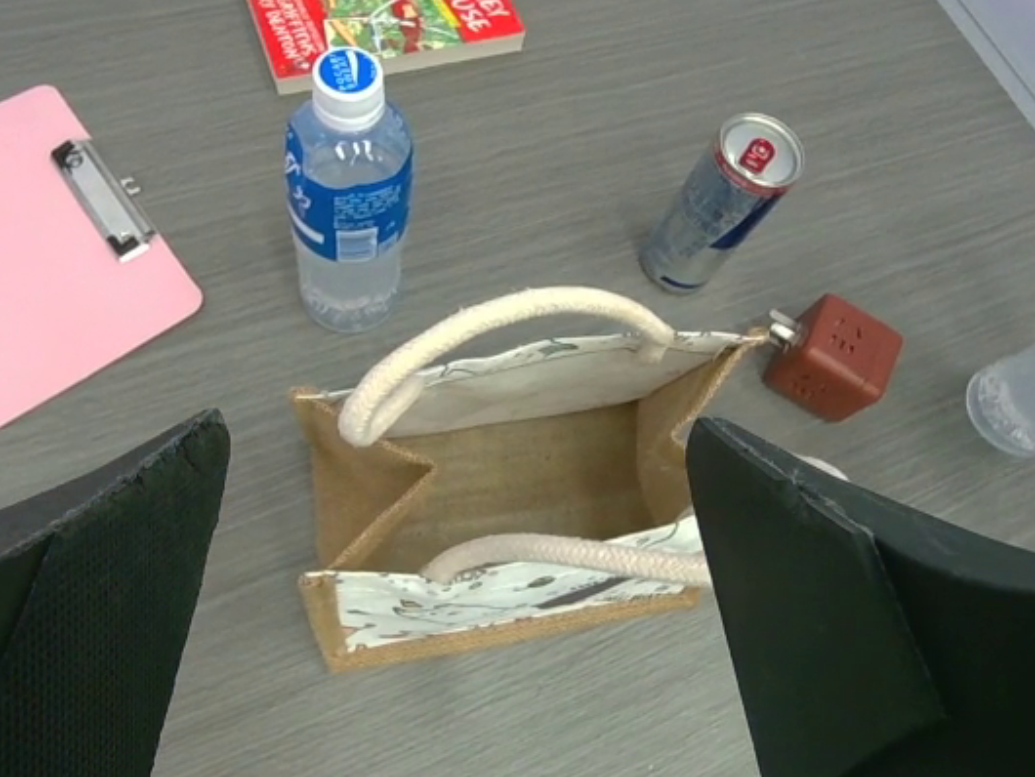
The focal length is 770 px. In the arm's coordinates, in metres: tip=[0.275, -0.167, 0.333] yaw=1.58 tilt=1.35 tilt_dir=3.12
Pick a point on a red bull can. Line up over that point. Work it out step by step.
Red bull can: pixel (746, 170)
Spot straight below the gripper: (414, 576)
Error right in the picture ~ 0.180 m
Error up in the picture ~ 0.224 m
Picture right, in the arm's axes = (cos(yaw), sin(yaw)) = (cos(1.58), sin(1.58)) = (-0.009, 1.000)
Picture up, in the arm's axes = (-sin(yaw), cos(yaw)) = (-1.000, -0.009)
Move = error right * picture right + error up * picture up = 0.180 * (-0.009, 1.000) + 0.224 * (-1.000, -0.009) = (-0.226, 0.178) m
Target = tip + move = (0.275, -0.167) + (-0.226, 0.178) = (0.049, 0.011) m
Length of the move = sqrt((-0.226)**2 + 0.178**2) = 0.288 m
Lined up to begin with (within 0.02 m)? 0.288 >= 0.02, so no
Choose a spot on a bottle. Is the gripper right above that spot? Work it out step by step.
Bottle: pixel (348, 141)
Spot straight below the gripper: (414, 576)
Error right in the picture ~ -0.036 m
Error up in the picture ~ 0.181 m
Picture right, in the arm's axes = (cos(yaw), sin(yaw)) = (cos(1.58), sin(1.58)) = (-0.009, 1.000)
Picture up, in the arm's axes = (-sin(yaw), cos(yaw)) = (-1.000, -0.009)
Move = error right * picture right + error up * picture up = -0.036 * (-0.009, 1.000) + 0.181 * (-1.000, -0.009) = (-0.181, -0.038) m
Target = tip + move = (0.275, -0.167) + (-0.181, -0.038) = (0.094, -0.205) m
Length of the move = sqrt((-0.181)**2 + (-0.038)**2) = 0.185 m
Lined up (within 0.02 m)? 0.185 >= 0.02, so no
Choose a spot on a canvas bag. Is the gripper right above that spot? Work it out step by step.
Canvas bag: pixel (551, 434)
Spot straight below the gripper: (414, 576)
Error right in the picture ~ 0.092 m
Error up in the picture ~ 0.112 m
Picture right, in the arm's axes = (cos(yaw), sin(yaw)) = (cos(1.58), sin(1.58)) = (-0.009, 1.000)
Picture up, in the arm's axes = (-sin(yaw), cos(yaw)) = (-1.000, -0.009)
Move = error right * picture right + error up * picture up = 0.092 * (-0.009, 1.000) + 0.112 * (-1.000, -0.009) = (-0.113, 0.091) m
Target = tip + move = (0.275, -0.167) + (-0.113, 0.091) = (0.162, -0.076) m
Length of the move = sqrt((-0.113)**2 + 0.091**2) = 0.145 m
Lined up (within 0.02 m)? 0.145 >= 0.02, so no
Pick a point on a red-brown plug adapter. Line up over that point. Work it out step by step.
Red-brown plug adapter: pixel (834, 366)
Spot straight below the gripper: (414, 576)
Error right in the picture ~ 0.260 m
Error up in the picture ~ 0.145 m
Picture right, in the arm's axes = (cos(yaw), sin(yaw)) = (cos(1.58), sin(1.58)) = (-0.009, 1.000)
Picture up, in the arm's axes = (-sin(yaw), cos(yaw)) = (-1.000, -0.009)
Move = error right * picture right + error up * picture up = 0.260 * (-0.009, 1.000) + 0.145 * (-1.000, -0.009) = (-0.147, 0.259) m
Target = tip + move = (0.275, -0.167) + (-0.147, 0.259) = (0.128, 0.092) m
Length of the move = sqrt((-0.147)**2 + 0.259**2) = 0.298 m
Lined up to begin with (within 0.02 m)? 0.298 >= 0.02, so no
